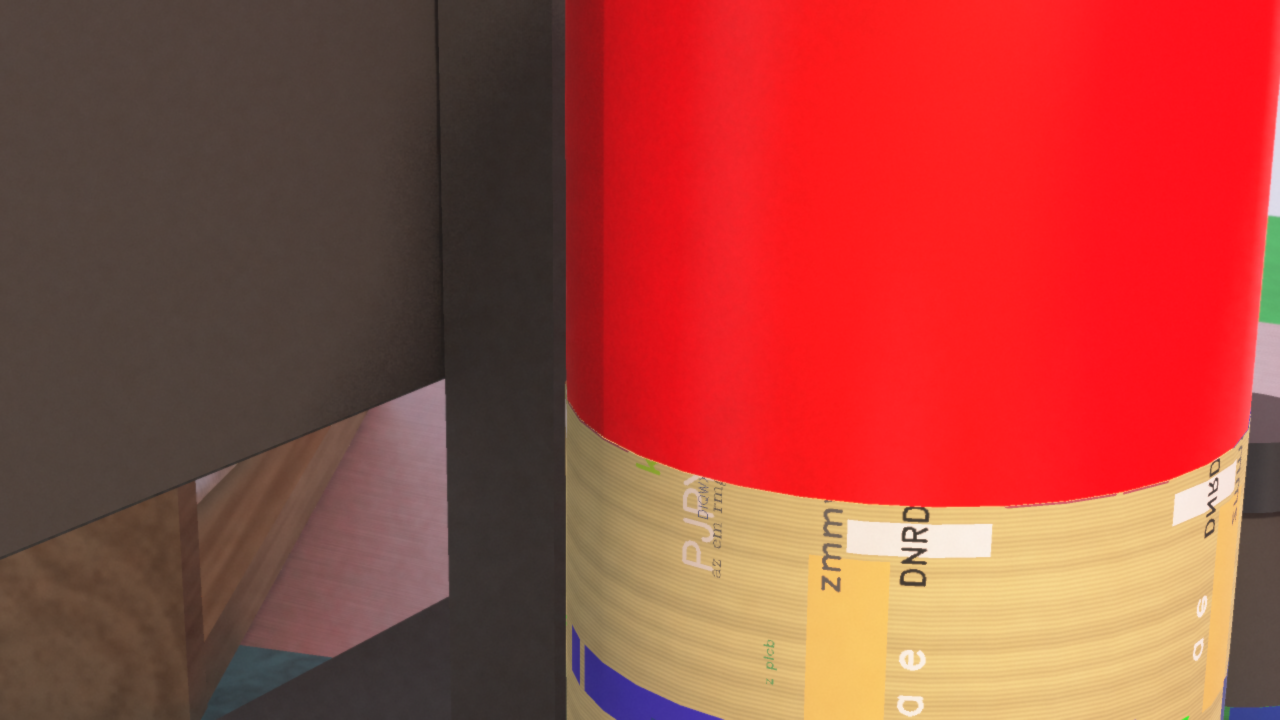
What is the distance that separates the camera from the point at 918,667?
0.874 feet

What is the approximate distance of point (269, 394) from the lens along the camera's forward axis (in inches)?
15.61

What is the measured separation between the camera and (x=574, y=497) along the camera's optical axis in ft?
0.970

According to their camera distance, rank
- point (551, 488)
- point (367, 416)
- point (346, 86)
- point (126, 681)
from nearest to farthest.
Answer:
1. point (346, 86)
2. point (551, 488)
3. point (126, 681)
4. point (367, 416)

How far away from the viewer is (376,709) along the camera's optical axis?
53.9cm

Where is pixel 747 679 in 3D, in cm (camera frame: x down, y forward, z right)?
(3.8, 27.3, 1.3)

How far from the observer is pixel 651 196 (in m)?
0.266

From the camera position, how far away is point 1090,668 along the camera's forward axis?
27.1cm

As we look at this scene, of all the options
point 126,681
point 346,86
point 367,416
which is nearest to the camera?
point 346,86

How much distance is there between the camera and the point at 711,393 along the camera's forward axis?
26.6cm

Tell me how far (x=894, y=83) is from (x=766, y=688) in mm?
74

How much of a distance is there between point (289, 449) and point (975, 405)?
0.458 meters

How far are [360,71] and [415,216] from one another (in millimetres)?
32

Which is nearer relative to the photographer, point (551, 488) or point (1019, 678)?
point (1019, 678)

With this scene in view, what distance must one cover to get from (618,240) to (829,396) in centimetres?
3.3

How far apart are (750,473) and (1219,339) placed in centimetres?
5.7

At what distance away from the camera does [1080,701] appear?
0.272 metres

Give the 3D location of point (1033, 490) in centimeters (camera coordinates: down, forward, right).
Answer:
(1.5, 26.1, 4.4)

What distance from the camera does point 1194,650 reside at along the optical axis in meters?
0.282

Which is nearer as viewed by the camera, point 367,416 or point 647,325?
point 647,325

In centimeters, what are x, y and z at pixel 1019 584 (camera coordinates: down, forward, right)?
(2.6, 26.4, 4.3)

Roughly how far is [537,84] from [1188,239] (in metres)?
0.170
